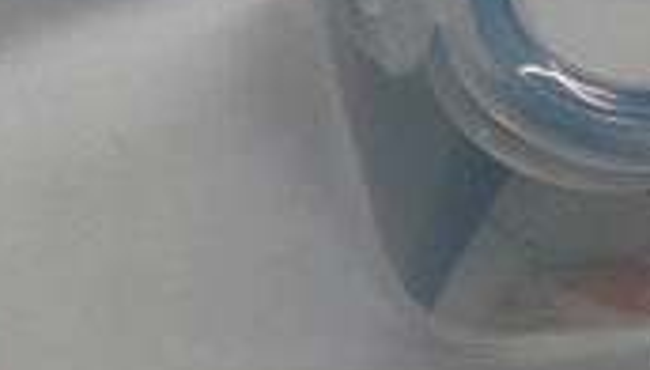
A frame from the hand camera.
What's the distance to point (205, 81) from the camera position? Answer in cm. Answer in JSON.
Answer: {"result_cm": 17.6}
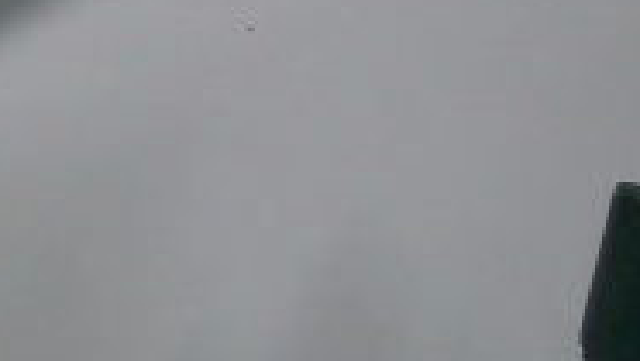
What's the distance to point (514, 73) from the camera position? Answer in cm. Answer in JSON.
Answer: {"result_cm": 21.7}
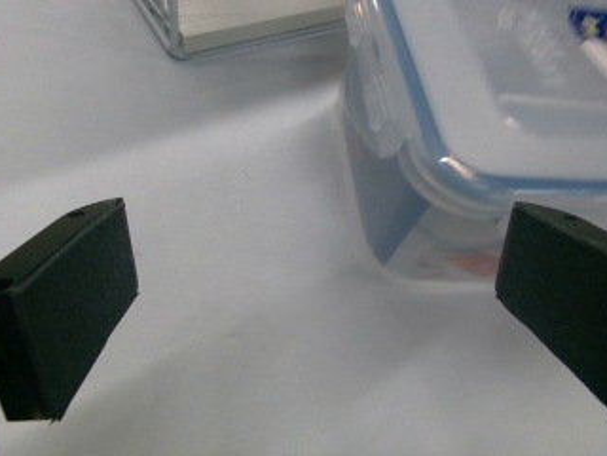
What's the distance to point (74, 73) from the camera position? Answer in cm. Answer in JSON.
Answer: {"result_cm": 19.7}
